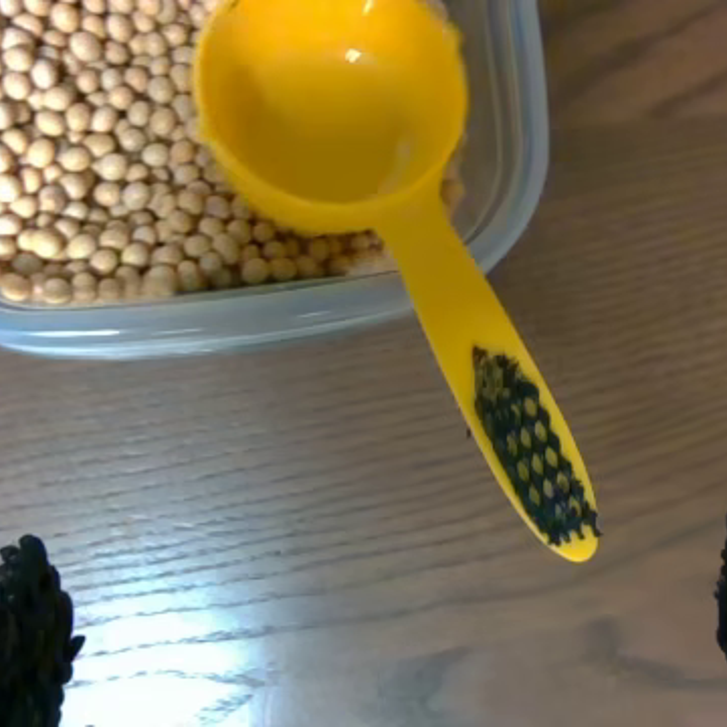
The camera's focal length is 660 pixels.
**Which way, up or down in its own camera frame, should the end effector shift to point directly at the yellow plastic scoop @ [330, 79]?
A) down B) up**
B) up

**distance from camera to the yellow plastic scoop @ [330, 79]?
A) 16.8 centimeters B) 57.9 centimeters C) 31.2 centimeters D) 107.5 centimeters**
A) 16.8 centimeters

**Q: lateral offset of the yellow plastic scoop @ [330, 79] from the end effector's fingertips.**
left by 1.1 centimeters

